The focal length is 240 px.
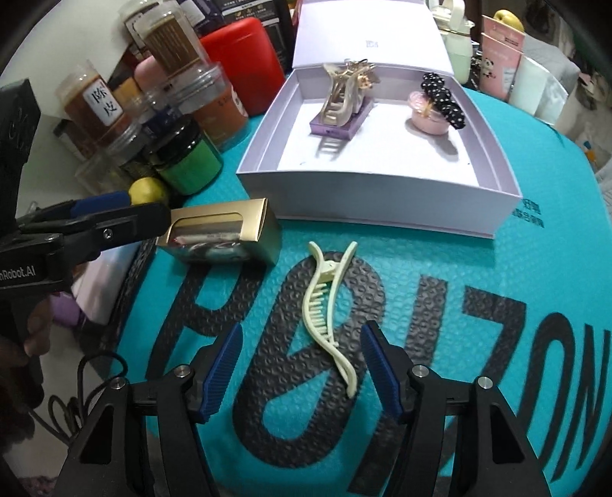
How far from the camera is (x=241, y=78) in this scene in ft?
0.793

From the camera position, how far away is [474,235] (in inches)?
6.44

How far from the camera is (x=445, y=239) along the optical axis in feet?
0.559

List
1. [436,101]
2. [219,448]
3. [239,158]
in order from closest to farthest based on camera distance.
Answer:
[219,448] → [436,101] → [239,158]

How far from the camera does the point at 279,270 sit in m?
0.191

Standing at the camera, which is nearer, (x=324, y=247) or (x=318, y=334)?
(x=318, y=334)

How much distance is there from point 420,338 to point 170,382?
0.153 metres

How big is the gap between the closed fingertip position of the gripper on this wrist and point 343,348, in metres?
0.046

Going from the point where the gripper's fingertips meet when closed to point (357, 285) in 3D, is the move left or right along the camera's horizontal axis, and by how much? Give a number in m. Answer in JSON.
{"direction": "right", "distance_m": 0.040}

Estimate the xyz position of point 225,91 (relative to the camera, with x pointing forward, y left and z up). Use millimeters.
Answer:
(220, 92, 205)

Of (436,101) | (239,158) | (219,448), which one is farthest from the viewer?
(239,158)

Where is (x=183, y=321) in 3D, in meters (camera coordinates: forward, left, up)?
(0.189, 0.107, -0.055)

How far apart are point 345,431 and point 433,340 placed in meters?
0.089

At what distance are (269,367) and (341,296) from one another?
76mm

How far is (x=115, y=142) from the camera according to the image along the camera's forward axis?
189 millimetres

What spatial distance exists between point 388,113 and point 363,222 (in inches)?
7.05

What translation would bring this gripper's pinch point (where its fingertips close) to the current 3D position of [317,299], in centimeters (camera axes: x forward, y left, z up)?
(3.7, -1.0, 0.9)

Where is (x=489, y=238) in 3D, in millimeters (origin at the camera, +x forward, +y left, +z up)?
(160, -167, 20)

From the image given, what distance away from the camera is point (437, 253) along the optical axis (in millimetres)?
168

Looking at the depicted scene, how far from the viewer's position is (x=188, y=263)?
0.695 ft

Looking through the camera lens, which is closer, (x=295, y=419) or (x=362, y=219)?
(x=295, y=419)

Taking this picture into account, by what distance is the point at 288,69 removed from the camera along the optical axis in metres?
0.338

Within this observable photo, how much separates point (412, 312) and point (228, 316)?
142 mm

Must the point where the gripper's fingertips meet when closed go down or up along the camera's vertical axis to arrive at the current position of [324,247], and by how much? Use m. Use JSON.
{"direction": "up", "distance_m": 0.047}

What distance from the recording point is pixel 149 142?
22.8cm

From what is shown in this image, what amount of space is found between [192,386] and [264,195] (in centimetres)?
15.1
